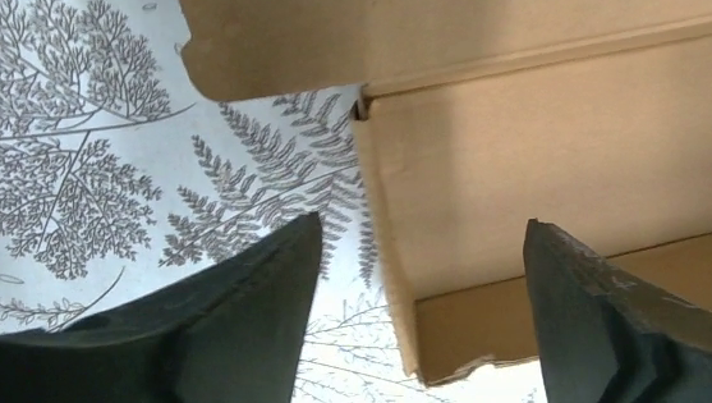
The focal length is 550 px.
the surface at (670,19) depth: 15 centimetres
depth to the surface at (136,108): 21 centimetres
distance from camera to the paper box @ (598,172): 22 centimetres
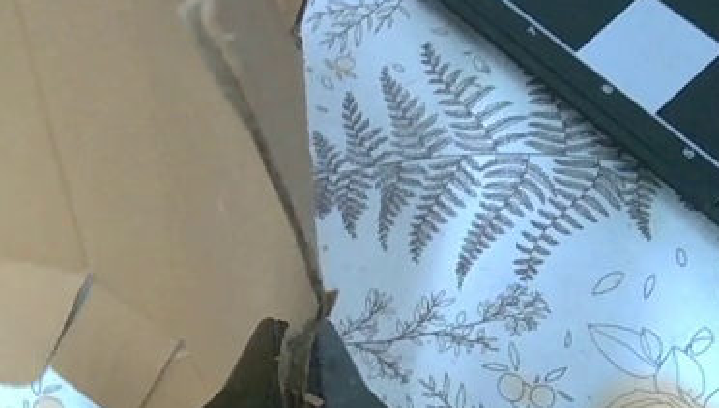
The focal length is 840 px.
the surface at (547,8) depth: 32 centimetres
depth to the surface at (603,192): 31 centimetres
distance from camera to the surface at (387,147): 33 centimetres
